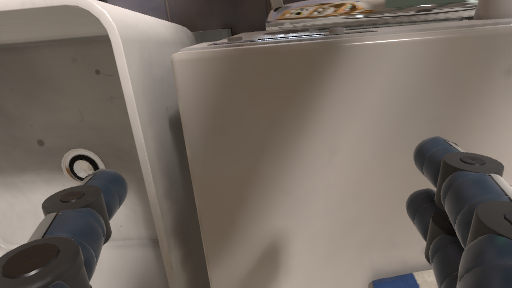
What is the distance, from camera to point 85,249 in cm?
8.7

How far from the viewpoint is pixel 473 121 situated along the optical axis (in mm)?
251

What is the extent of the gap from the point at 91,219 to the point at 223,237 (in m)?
0.22

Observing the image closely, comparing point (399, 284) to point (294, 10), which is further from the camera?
point (294, 10)

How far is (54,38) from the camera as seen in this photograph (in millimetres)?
521

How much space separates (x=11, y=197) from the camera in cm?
65.5

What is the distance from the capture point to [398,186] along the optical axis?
276 mm

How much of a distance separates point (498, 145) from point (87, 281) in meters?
0.31

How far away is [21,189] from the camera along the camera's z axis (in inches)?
25.44

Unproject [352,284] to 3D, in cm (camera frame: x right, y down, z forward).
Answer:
(10.1, 14.6, 31.9)

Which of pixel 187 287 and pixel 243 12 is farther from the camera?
pixel 243 12

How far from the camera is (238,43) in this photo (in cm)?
26.6

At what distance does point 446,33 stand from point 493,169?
0.594 ft

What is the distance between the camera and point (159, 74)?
0.32 metres

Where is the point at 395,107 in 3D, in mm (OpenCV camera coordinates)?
(114, -30, 250)

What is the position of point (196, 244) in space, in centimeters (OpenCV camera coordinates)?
(-8.2, 13.8, 42.0)

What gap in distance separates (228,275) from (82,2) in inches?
10.91

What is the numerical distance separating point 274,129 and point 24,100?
1.814 ft

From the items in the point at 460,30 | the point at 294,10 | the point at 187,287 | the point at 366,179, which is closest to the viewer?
the point at 460,30

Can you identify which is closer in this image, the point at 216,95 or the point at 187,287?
the point at 216,95

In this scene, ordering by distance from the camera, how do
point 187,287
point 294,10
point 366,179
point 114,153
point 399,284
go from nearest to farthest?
point 366,179, point 399,284, point 187,287, point 294,10, point 114,153

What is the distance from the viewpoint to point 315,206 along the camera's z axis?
11.28 inches

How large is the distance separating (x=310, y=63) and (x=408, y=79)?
0.08 m
